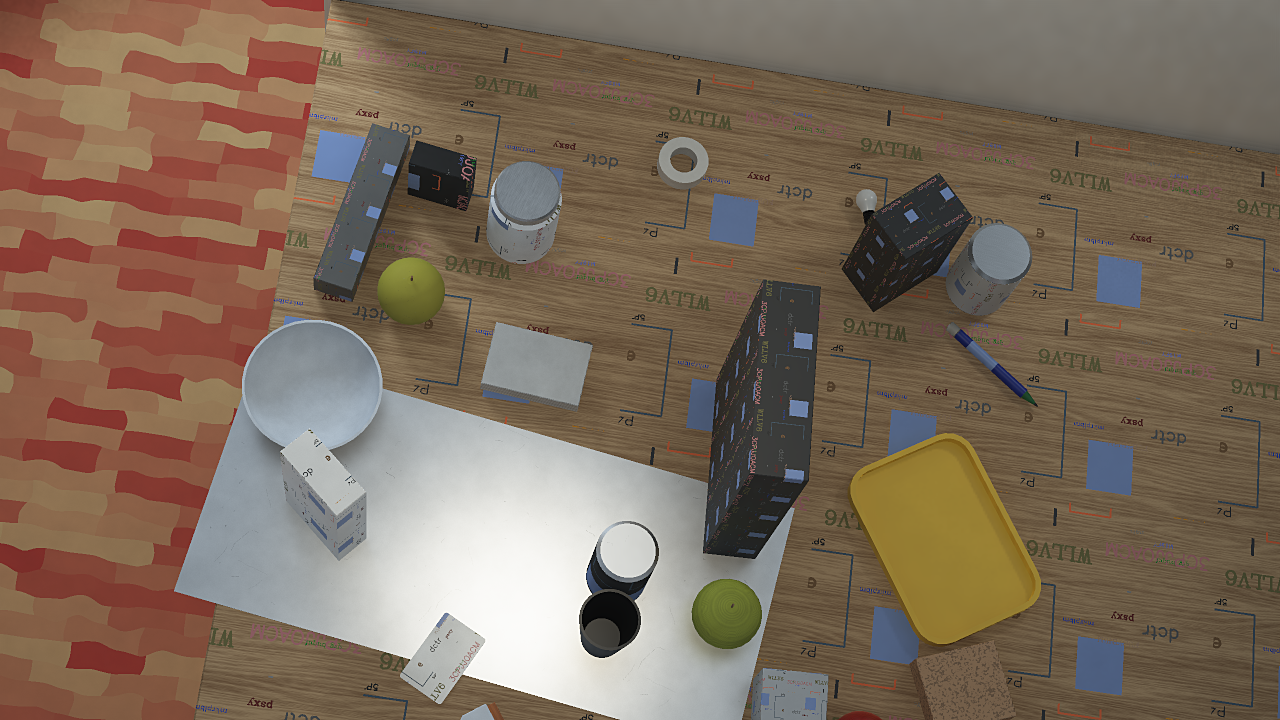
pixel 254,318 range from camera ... 10.6 ft
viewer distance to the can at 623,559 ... 7.5 ft
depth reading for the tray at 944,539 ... 8.0 ft
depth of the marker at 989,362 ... 8.3 ft
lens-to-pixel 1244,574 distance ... 8.2 ft
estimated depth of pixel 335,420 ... 7.9 ft
